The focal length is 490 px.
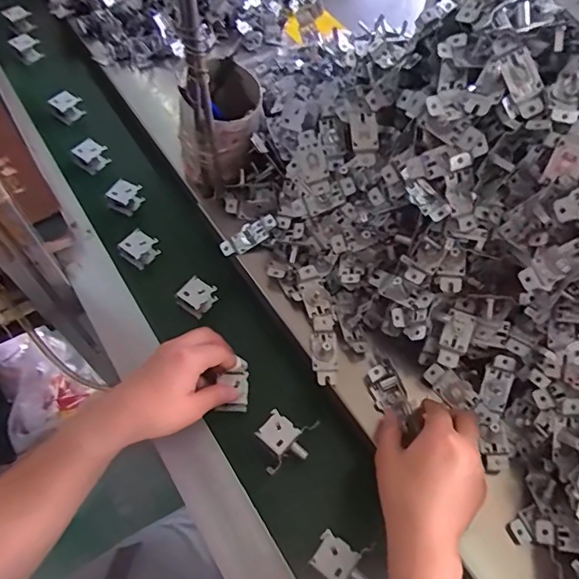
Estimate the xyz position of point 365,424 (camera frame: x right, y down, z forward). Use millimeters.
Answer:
(71, 127, 453)

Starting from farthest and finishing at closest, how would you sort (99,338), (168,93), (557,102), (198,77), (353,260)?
1. (168,93)
2. (99,338)
3. (353,260)
4. (198,77)
5. (557,102)

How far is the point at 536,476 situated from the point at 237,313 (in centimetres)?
36.3

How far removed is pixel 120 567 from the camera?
0.53 meters

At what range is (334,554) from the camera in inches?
15.35

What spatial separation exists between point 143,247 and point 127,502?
753mm

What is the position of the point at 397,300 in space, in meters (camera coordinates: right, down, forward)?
(0.102, 0.010, 0.457)

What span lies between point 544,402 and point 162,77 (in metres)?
0.63

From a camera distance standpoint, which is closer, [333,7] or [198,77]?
[198,77]

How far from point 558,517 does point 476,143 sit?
303 millimetres

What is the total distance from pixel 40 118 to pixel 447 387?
2.132 ft

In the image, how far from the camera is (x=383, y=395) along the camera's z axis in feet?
1.46

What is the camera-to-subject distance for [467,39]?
413 mm

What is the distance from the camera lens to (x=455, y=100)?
0.39 meters

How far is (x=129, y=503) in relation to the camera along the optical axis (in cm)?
106.7

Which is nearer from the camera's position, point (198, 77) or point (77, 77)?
point (198, 77)

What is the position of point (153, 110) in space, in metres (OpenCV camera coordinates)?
(-0.180, -0.238, 0.657)

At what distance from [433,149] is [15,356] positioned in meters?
1.10

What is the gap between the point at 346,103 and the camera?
18.28 inches

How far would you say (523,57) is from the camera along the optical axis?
380 millimetres

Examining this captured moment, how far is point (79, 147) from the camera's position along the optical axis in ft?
2.02

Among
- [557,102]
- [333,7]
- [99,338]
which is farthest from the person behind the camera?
[333,7]

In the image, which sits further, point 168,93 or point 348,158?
point 168,93
